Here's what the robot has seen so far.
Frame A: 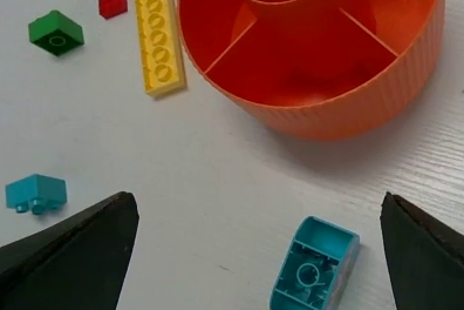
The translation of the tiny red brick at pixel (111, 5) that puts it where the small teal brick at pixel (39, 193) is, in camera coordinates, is 40 millimetres to the left, 160 millimetres down and 46 millimetres back.
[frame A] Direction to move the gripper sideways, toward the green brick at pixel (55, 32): left.
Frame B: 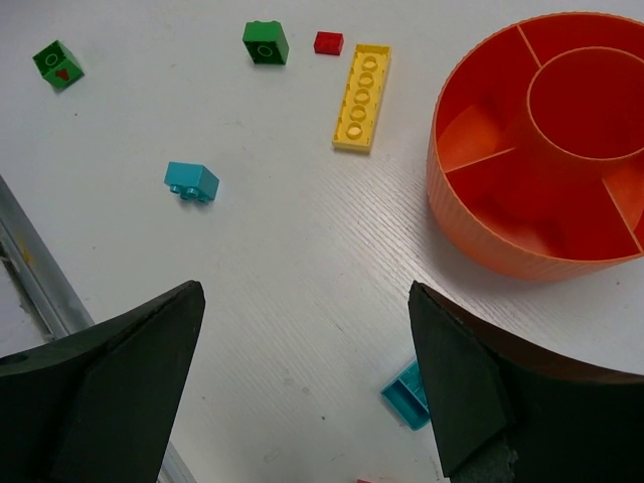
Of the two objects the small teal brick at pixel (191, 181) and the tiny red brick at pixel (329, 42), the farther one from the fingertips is the tiny red brick.
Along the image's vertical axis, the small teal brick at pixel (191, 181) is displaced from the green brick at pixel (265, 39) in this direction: down.
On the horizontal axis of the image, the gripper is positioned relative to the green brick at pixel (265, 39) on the right.
